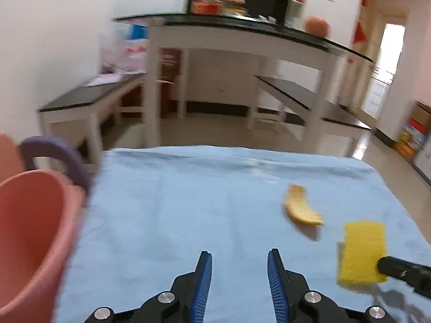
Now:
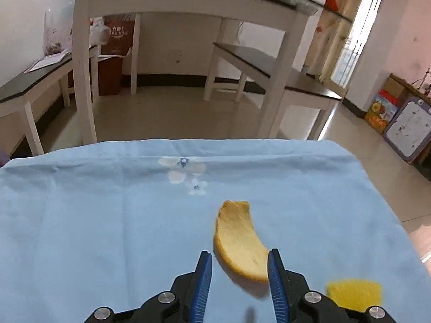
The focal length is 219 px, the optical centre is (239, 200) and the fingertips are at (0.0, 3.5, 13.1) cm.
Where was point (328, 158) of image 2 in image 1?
[354, 170]
